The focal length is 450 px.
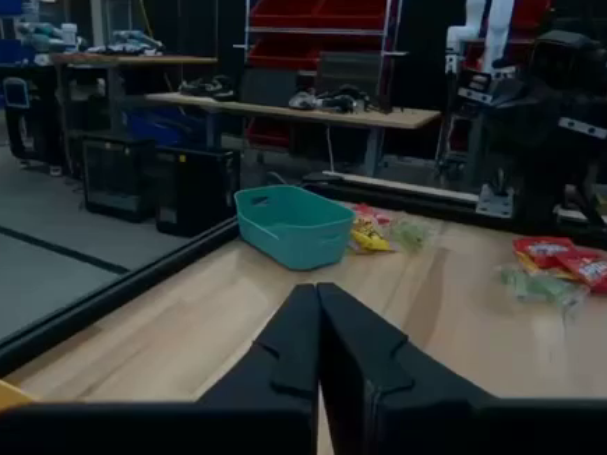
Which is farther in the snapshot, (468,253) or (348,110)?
(348,110)

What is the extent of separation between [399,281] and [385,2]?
3.080m

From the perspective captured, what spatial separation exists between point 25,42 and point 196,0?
4.726 ft

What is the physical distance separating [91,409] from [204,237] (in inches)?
20.77

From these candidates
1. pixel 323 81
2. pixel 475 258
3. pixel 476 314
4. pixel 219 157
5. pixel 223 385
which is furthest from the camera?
pixel 323 81

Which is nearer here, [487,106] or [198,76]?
[487,106]

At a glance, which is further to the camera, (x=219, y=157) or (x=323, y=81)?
(x=323, y=81)

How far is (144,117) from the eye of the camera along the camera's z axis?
3.195m

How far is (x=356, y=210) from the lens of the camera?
725 millimetres

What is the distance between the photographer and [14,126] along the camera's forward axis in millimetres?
3665

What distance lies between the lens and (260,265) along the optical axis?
1.747ft

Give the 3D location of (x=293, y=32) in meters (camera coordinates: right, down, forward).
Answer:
(-0.080, -1.474, 3.419)

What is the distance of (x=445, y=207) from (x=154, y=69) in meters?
3.494

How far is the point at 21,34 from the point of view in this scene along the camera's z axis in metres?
3.443

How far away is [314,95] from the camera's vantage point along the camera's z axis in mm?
2694

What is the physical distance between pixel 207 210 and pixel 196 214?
79 mm

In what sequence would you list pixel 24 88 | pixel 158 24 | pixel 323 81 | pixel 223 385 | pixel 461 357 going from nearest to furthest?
pixel 223 385, pixel 461 357, pixel 323 81, pixel 24 88, pixel 158 24

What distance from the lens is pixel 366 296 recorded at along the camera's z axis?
0.485 metres

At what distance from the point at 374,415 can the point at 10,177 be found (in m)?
4.228

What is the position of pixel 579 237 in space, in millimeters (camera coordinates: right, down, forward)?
(390, 15, 668)

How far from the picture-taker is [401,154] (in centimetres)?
371.6

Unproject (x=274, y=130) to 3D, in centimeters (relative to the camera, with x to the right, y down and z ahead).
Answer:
(-23.9, -76.6, 357.0)

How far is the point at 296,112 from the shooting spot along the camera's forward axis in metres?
2.559
